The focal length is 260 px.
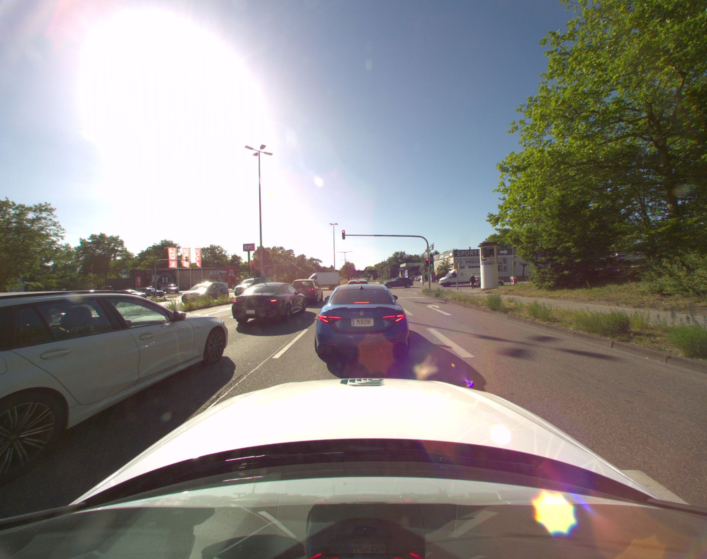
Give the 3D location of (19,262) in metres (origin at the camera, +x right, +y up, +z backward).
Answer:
(-24.92, 1.08, -19.47)

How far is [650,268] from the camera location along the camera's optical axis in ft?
33.3

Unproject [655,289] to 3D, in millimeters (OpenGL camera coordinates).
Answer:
(10978, -412, -9783)

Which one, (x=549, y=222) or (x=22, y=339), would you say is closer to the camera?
(x=22, y=339)

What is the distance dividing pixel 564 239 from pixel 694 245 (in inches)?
176

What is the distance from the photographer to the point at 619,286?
11.7 meters

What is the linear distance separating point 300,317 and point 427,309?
19.9 ft

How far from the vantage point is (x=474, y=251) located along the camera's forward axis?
54.9m

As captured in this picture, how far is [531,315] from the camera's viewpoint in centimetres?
893

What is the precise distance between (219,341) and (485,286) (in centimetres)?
2195

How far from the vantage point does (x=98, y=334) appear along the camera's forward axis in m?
2.84

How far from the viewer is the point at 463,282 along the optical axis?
38.4m

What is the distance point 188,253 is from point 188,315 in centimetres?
5816

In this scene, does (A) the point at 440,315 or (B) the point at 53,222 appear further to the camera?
(B) the point at 53,222

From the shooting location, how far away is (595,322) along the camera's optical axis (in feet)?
20.8

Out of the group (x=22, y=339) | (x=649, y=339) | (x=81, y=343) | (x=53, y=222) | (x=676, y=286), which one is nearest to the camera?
(x=22, y=339)

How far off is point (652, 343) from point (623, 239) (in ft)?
28.2

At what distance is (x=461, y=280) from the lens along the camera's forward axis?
126ft

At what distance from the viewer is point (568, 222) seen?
16103 millimetres

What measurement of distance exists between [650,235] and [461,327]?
845 centimetres

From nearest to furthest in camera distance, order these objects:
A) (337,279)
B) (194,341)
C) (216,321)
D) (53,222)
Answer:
(194,341), (216,321), (53,222), (337,279)

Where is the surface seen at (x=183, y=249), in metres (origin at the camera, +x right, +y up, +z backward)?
(-34.70, 5.51, -52.57)

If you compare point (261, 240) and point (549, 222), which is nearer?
point (549, 222)
